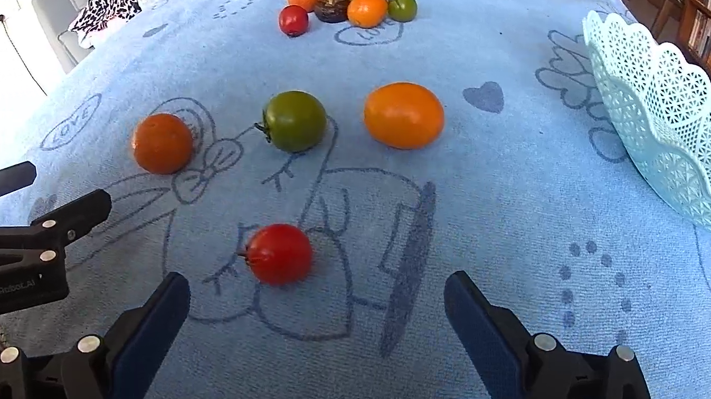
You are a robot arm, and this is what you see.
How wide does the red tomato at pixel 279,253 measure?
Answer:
0.028 m.
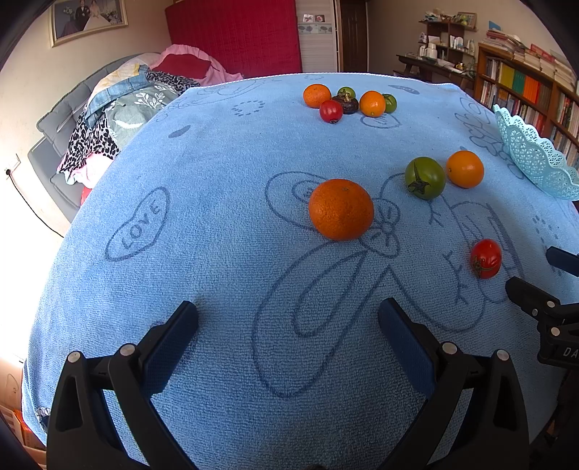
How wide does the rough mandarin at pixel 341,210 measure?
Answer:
0.039 m.
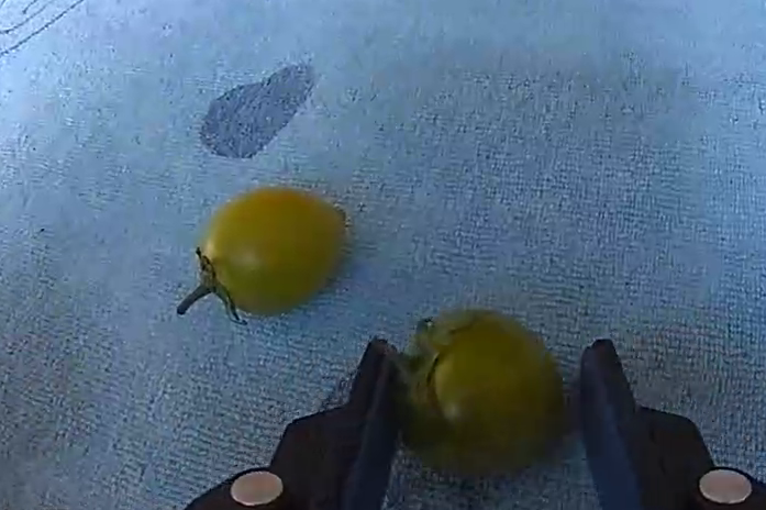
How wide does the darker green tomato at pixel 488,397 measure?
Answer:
0.027 m.
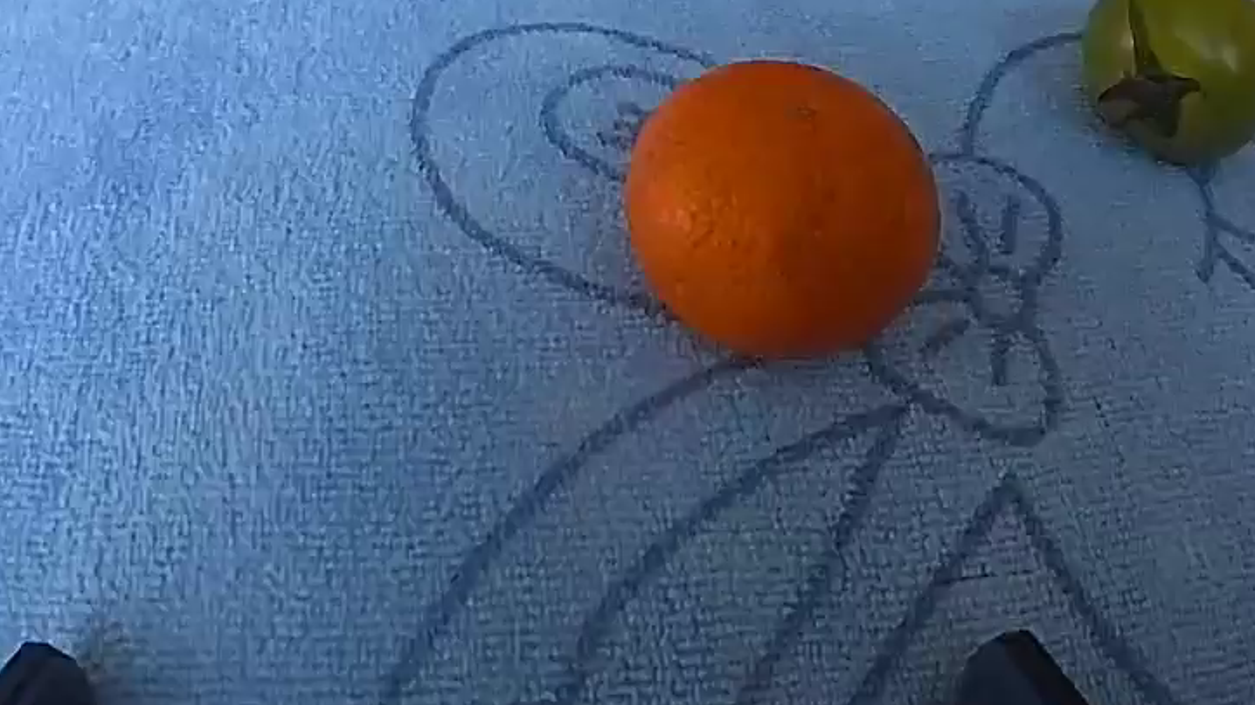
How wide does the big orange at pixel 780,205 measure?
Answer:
0.039 m.
